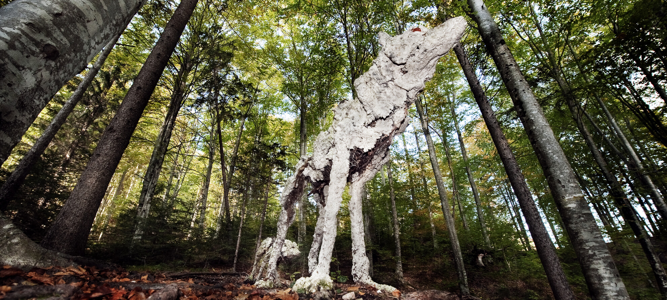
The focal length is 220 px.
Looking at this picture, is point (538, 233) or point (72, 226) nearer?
point (72, 226)

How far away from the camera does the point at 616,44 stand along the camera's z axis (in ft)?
17.2

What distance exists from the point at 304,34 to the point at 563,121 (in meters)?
12.9

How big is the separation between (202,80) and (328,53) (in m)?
6.19

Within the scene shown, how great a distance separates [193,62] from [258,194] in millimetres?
7145

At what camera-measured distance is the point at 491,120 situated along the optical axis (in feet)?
16.6

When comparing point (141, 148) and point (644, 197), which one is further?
point (141, 148)

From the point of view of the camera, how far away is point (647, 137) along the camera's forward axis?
839 cm

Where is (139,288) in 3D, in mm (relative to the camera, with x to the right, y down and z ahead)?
(-1853, 1322, 2064)

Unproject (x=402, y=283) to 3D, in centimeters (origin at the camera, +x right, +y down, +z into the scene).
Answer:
(275, 531, 855)

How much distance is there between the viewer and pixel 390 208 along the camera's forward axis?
40.4ft

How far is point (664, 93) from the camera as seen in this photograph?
5195 mm

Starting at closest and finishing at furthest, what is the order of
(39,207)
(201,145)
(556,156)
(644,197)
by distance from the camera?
(556,156) < (644,197) < (39,207) < (201,145)

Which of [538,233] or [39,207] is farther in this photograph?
[39,207]

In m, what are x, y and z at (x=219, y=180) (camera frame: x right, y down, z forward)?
(-9.46, 2.58, 17.95)

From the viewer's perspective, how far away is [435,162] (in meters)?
9.16

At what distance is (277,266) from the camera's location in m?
4.79

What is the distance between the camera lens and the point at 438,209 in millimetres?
14422

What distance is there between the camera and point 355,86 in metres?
4.60

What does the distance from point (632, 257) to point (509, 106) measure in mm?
8827

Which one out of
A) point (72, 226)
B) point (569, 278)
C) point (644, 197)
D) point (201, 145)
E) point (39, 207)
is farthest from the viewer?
point (201, 145)

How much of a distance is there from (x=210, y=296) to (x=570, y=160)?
14691mm

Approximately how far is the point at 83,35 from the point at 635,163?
13.5m
